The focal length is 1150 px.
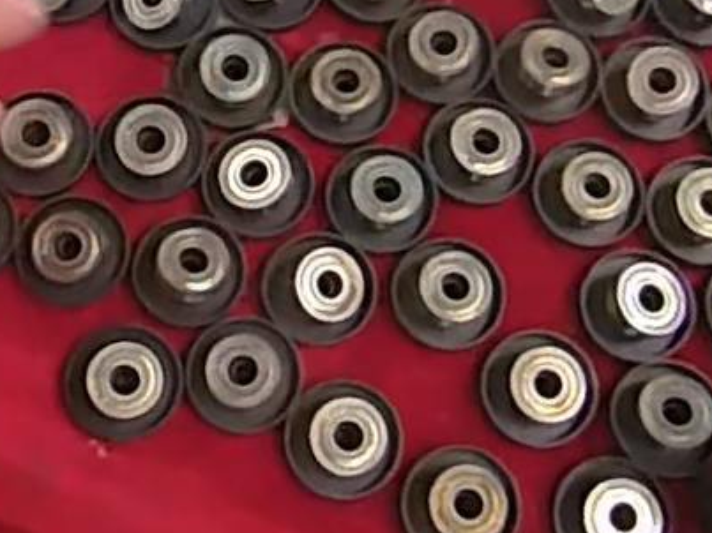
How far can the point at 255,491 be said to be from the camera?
1.080 ft

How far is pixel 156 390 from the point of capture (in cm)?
32.5

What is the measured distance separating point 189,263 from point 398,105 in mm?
83

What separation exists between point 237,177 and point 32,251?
64mm

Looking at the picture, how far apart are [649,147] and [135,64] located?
0.533 feet

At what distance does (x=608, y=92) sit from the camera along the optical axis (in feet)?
1.199

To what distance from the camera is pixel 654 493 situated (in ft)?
1.101

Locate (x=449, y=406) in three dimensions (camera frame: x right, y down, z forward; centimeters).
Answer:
(2.7, 4.1, 34.5)

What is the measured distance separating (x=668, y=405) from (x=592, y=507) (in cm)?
3.8

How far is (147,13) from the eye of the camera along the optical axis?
34.9 centimetres

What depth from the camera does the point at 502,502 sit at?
325 mm

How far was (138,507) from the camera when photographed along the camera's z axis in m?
0.333

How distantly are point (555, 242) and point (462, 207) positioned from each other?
3.1cm

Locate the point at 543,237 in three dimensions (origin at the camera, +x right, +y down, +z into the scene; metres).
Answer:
(0.057, -0.009, 0.358)

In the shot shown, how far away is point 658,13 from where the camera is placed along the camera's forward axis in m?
0.373

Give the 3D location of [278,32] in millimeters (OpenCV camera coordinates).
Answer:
(-25, -74, 361)

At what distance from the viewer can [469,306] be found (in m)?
0.338

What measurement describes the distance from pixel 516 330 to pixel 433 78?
8.2cm
